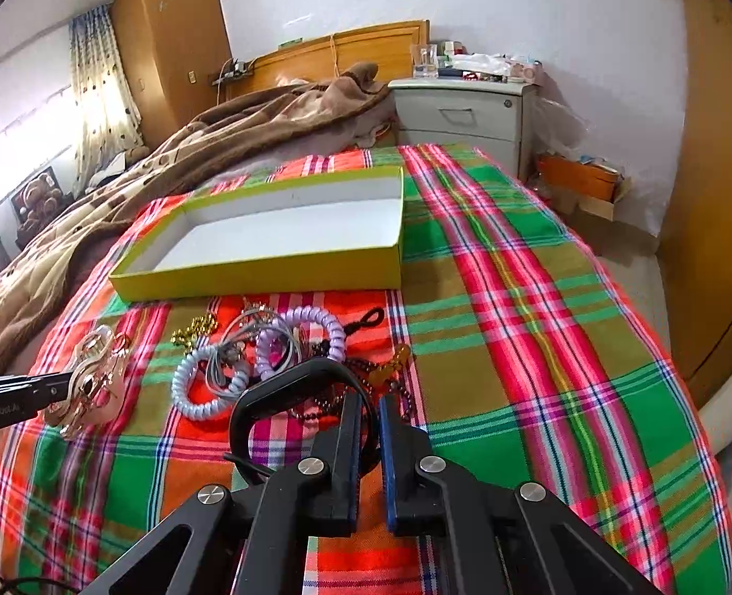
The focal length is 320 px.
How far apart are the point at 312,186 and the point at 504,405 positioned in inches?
10.98

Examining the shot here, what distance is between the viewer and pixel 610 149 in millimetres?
872

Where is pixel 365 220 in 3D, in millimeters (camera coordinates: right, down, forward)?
(0, -71, 290)

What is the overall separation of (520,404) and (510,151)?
2.808 feet

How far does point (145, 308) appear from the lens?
24.7 centimetres

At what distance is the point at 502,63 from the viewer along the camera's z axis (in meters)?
0.78

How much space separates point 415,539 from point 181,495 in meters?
0.11

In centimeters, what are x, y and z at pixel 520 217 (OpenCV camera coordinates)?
(14.1, -7.5, 26.6)

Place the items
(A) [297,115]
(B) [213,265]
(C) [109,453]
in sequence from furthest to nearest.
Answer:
(A) [297,115], (B) [213,265], (C) [109,453]

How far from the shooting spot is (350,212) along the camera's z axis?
30.6cm

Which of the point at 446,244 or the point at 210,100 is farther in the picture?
the point at 210,100

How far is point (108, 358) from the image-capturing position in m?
0.17

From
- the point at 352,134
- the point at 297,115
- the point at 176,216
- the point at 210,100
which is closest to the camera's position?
the point at 176,216

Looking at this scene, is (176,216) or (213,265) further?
(176,216)

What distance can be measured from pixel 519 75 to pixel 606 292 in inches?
39.92

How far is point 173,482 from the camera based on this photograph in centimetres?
12.5

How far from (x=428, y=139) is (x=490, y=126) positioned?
20.4cm

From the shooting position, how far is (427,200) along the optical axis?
1.015ft

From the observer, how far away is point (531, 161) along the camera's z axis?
91.7cm

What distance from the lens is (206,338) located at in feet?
0.68

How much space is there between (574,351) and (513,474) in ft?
0.28

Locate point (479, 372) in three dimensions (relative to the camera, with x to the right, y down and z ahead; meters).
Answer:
(0.060, 0.039, 0.159)

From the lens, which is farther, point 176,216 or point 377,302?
point 176,216
